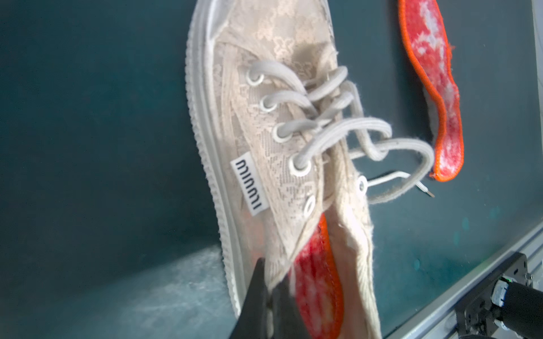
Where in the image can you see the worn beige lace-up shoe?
(273, 164)

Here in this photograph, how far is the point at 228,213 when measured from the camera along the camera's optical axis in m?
0.098

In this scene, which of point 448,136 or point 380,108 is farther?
point 448,136

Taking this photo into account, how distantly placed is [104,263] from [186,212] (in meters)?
0.050

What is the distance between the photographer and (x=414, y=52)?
205mm

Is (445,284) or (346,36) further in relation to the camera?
(445,284)

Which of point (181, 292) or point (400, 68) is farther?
point (400, 68)

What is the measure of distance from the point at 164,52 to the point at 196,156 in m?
0.065

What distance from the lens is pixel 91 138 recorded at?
0.108 m

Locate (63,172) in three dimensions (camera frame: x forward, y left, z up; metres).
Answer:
(0.104, 0.113, -0.003)

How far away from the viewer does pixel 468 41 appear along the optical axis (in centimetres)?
26.3

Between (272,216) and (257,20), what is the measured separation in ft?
0.322

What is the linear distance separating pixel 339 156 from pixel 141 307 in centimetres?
14.6

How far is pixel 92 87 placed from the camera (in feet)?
0.357

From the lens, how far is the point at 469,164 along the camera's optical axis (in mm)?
264

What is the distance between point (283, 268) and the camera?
0.242 ft

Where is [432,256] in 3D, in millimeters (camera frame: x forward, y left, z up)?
(234, -201, -105)

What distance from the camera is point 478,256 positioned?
0.276m
